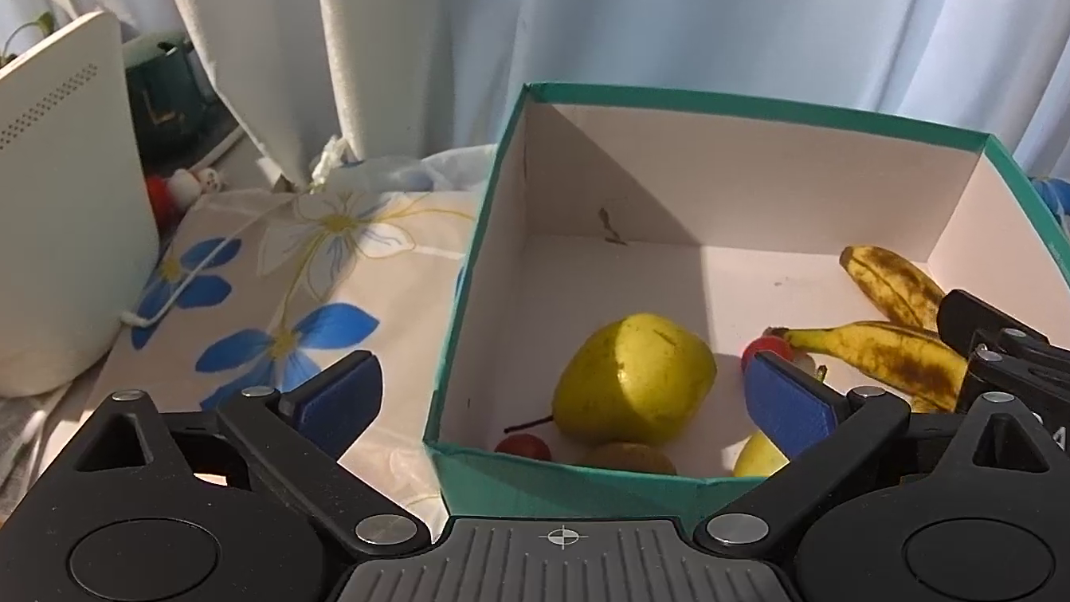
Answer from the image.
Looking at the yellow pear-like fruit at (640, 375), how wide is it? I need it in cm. 5.7 cm
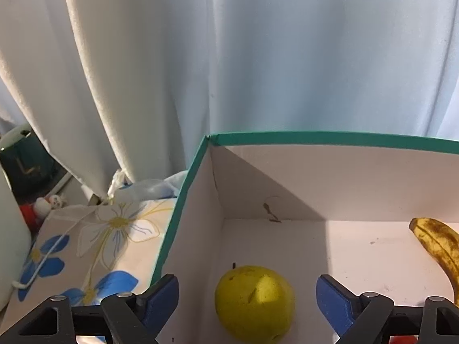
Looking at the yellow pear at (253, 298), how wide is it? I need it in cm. 6.0 cm
